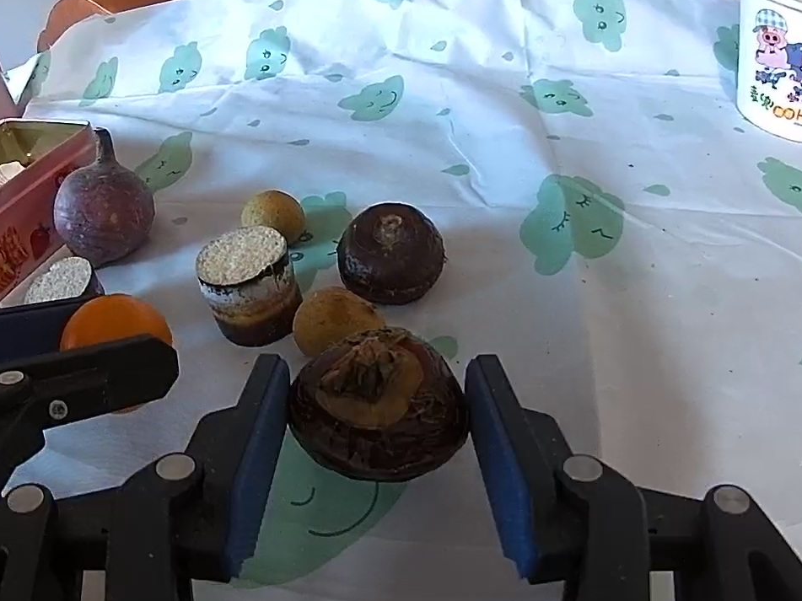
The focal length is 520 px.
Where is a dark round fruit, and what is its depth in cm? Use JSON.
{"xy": [379, 405], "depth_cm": 10.6}
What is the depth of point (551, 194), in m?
0.215
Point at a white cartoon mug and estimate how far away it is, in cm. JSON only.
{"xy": [800, 40], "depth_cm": 21.8}
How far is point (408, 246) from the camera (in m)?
0.182
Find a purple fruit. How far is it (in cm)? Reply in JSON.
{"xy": [103, 204], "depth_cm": 20.9}
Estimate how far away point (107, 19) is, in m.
0.483
